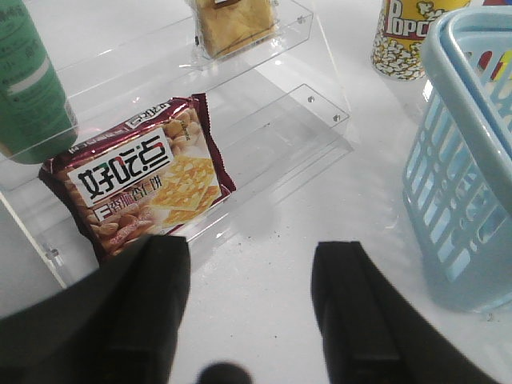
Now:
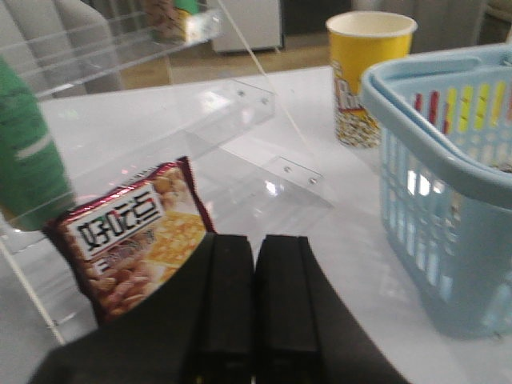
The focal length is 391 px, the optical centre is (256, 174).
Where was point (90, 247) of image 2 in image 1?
[92, 195]
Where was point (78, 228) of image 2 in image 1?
[79, 176]
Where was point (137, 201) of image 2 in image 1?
[145, 146]
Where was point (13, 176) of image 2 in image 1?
[6, 112]
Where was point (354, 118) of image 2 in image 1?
[397, 46]
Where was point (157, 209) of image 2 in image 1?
[166, 154]
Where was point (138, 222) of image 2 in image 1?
[144, 168]
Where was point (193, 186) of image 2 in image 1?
[208, 126]
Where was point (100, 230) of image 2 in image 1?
[103, 177]
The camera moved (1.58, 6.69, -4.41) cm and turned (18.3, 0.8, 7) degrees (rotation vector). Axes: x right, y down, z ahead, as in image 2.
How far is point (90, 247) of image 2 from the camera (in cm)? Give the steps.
Match in image 1: (92, 195)
Lens distortion: small
Without the rotation = (92, 195) rotated by (-18.3, -0.8, -7) degrees = (84, 350)
Parallax in y = 350 - 247 = 103 px
Pixels from centre = 350 - 174 = 176 px
Depth = (focal length * move down - pixels from centre * move ahead) / parallax = (391 * 6.69 - 176 * (-4.41)) / 103 = (2615.79 - (-776.16)) / 103 = 3391.95 / 103 = 32.9 cm
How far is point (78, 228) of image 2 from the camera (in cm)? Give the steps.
Match in image 1: (79, 176)
Lens distortion: small
Without the rotation = (79, 176) rotated by (-18.3, -0.8, -7) degrees = (70, 330)
Parallax in y = 330 - 228 = 102 px
Pixels from centre = 330 - 174 = 156 px
Depth = (focal length * move down - pixels from centre * move ahead) / parallax = (391 * 6.69 - 156 * (-4.41)) / 102 = (2615.79 - (-687.96)) / 102 = 3303.75 / 102 = 32.4 cm
